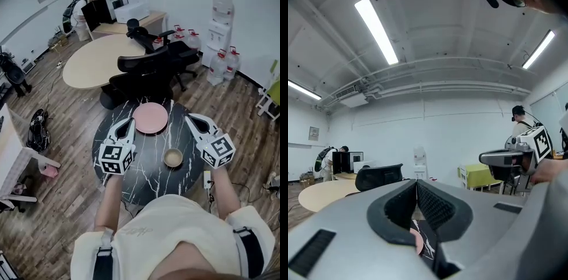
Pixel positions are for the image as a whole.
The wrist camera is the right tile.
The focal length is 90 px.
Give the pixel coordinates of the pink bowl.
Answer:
[417,240]

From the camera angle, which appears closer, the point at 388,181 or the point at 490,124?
the point at 388,181

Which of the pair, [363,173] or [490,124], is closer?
[363,173]

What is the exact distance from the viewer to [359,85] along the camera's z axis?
5.873 feet

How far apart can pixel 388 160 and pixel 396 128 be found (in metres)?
0.900

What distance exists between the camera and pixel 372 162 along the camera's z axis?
1.801 meters

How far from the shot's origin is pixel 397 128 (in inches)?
90.60

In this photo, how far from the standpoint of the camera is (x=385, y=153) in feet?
7.262

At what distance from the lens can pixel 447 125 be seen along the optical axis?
2.295m

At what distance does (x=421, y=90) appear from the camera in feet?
6.519

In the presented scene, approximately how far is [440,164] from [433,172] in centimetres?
26.8

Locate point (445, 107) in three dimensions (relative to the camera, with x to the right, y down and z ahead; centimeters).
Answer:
(51.4, -90.0, 236.2)

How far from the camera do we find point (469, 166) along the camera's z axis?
1917 millimetres

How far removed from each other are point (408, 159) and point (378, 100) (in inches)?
84.64

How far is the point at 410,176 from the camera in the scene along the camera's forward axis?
2130 millimetres

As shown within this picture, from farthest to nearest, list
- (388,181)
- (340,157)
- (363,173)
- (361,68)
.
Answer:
(361,68) > (340,157) > (388,181) > (363,173)

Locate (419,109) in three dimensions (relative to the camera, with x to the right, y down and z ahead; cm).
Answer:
(-23.1, -86.6, 236.5)

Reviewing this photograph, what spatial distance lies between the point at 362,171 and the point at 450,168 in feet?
6.814
